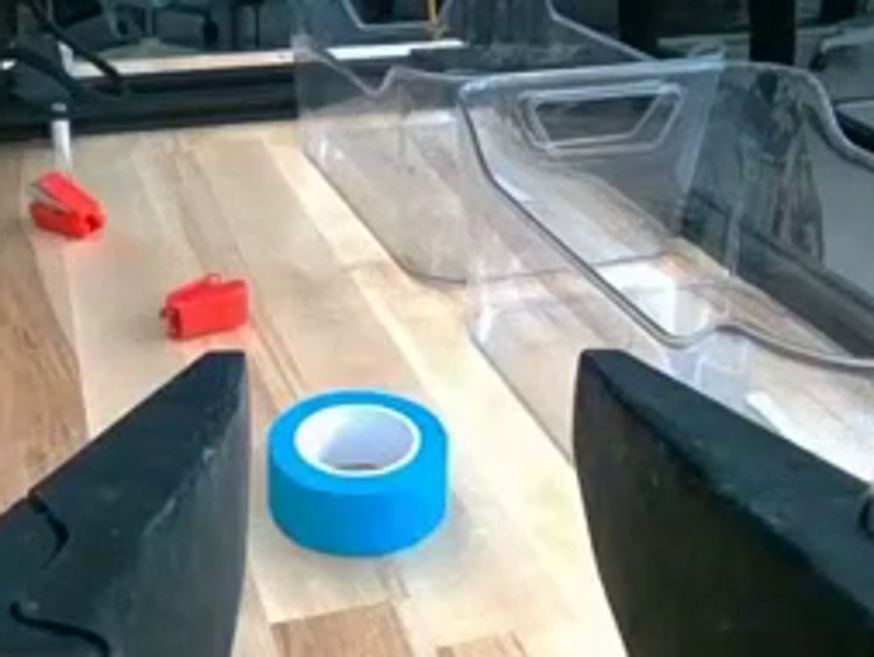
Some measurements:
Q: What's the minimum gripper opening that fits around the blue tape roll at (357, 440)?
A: ~0.057m
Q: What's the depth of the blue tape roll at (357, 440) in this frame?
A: ~0.384m
